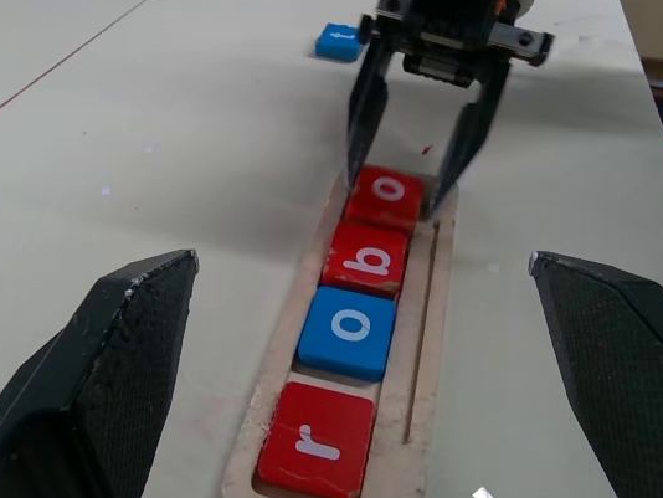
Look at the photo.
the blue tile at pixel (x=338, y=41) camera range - 334 millimeters
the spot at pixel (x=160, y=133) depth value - 270 millimeters
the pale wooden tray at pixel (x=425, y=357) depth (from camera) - 180 millimeters
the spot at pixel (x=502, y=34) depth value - 207 millimeters
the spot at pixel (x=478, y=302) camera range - 204 millimeters
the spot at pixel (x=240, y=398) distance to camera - 170 millimeters
